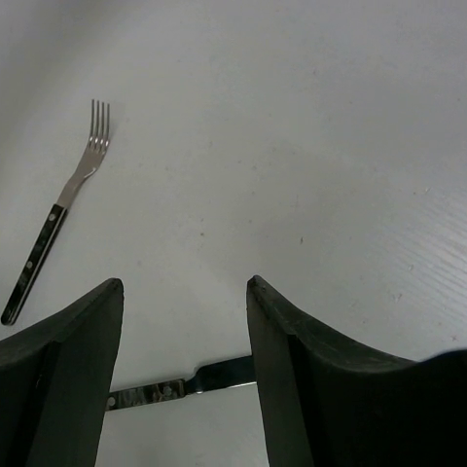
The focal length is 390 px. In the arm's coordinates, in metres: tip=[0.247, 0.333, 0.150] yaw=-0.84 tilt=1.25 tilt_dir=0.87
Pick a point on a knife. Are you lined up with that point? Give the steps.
Knife: pixel (176, 387)
Spot straight below the gripper: (261, 322)
Gap right in the image ≈ -0.062 m
Gap up in the image ≈ -0.041 m
Image right, in the arm's axes = (cos(yaw), sin(yaw)) = (cos(-0.84), sin(-0.84)) = (0.667, -0.745)
Image up, in the arm's axes = (-sin(yaw), cos(yaw)) = (0.745, 0.667)
Move = gap right × image right + gap up × image up = -0.062 × (0.667, -0.745) + (-0.041) × (0.745, 0.667) = (-0.072, 0.019) m
Target = tip + move = (0.247, 0.333) + (-0.072, 0.019) = (0.175, 0.352) m
Length of the move = √((-0.072)² + 0.019²) = 0.074 m
Lined up (within 0.02 m)? 0.074 ≥ 0.02, so no
